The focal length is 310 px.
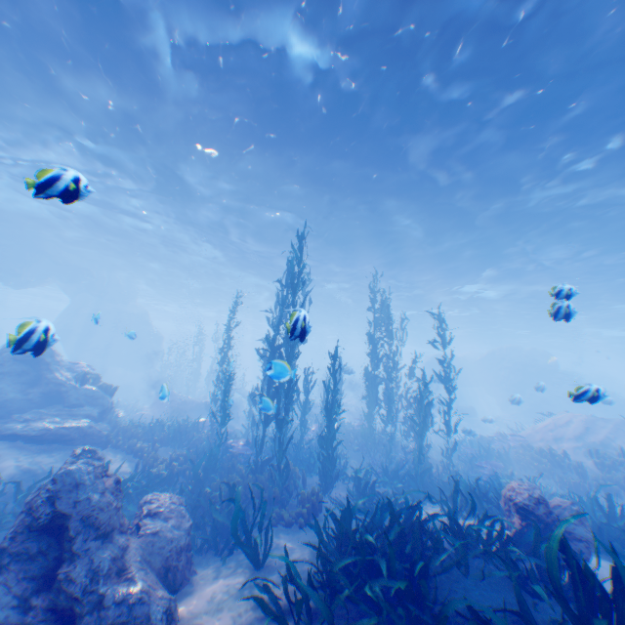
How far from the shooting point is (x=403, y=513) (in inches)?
272

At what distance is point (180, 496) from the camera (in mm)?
7254

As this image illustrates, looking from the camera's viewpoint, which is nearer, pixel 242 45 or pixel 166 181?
pixel 242 45

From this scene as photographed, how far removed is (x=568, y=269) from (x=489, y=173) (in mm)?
13108

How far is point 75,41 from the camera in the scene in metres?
9.22

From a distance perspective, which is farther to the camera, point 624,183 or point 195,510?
point 624,183

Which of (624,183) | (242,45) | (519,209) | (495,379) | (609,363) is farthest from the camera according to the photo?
(609,363)

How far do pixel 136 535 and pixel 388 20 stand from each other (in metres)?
12.6

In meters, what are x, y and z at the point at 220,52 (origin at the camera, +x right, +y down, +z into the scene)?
(-2.69, -7.58, 9.10)

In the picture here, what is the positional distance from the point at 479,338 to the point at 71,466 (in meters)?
52.5

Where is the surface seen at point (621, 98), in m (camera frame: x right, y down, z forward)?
(9.13, -6.33, 9.23)

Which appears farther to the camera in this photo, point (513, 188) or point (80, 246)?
point (80, 246)

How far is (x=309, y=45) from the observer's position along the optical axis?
28.4 feet

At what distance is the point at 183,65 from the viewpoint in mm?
9625

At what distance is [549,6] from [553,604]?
11724 millimetres

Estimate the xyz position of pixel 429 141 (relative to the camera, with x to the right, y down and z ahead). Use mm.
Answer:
(4306, -6324, 11531)

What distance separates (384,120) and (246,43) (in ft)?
16.1

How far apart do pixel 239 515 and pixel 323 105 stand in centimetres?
1196

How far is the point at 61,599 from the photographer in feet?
13.0

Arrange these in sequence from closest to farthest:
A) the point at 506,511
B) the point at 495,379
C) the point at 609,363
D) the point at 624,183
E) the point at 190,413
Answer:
1. the point at 506,511
2. the point at 624,183
3. the point at 190,413
4. the point at 495,379
5. the point at 609,363

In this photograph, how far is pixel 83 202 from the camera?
18719mm

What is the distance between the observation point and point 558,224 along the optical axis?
15.9 metres

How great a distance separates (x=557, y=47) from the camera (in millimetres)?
8102
